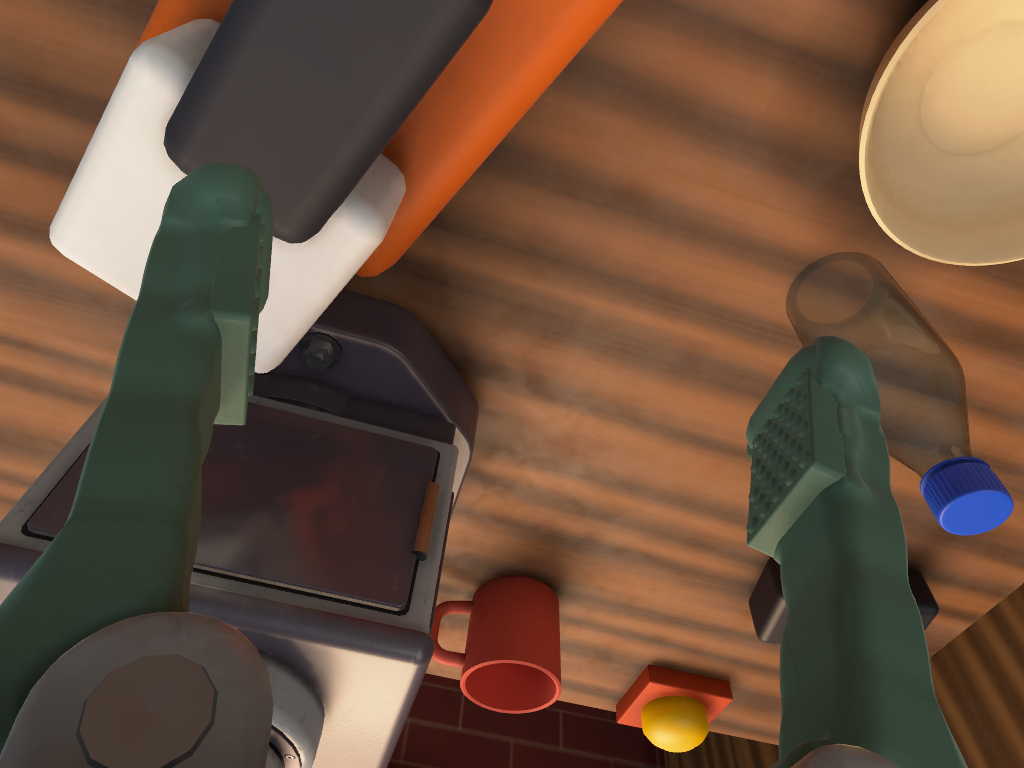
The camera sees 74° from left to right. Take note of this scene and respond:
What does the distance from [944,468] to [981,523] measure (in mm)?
26

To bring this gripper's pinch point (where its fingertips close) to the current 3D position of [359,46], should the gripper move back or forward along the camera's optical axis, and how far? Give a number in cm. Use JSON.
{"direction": "forward", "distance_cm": 6.5}

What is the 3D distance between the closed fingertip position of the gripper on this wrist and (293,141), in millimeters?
130

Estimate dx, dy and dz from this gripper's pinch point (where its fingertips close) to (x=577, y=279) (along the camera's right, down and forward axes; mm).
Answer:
(37, -52, 288)

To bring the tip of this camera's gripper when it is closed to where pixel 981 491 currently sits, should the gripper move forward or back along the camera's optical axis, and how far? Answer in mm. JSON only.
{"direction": "forward", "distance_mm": 134}

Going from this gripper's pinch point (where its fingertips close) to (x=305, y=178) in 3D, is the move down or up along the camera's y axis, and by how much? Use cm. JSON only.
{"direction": "up", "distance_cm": 5.5}

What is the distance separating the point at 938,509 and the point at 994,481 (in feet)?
0.076

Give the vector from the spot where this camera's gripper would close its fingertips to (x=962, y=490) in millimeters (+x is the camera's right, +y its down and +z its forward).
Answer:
(177, 56, 137)

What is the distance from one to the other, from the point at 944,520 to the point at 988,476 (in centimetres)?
2.4

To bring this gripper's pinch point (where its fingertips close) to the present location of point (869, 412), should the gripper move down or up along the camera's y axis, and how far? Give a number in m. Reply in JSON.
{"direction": "down", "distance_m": 0.019}

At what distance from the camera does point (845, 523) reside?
0.099 m

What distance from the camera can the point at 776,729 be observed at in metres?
0.748

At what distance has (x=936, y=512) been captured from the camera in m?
0.281

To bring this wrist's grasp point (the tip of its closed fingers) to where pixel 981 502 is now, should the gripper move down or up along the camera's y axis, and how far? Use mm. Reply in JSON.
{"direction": "down", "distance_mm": 61}

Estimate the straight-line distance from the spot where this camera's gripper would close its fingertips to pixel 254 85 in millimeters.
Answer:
136

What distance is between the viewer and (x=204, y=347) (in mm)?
89

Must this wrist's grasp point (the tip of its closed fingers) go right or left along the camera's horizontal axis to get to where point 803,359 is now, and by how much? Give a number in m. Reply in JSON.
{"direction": "right", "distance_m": 0.051}

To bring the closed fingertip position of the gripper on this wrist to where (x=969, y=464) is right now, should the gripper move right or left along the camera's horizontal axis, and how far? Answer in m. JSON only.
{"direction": "right", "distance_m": 0.184}

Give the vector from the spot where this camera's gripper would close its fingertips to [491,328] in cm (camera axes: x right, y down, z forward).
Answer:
(-1.8, -2.3, 31.4)

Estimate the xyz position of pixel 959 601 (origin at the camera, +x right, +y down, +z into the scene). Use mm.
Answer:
(393, 191, 595)
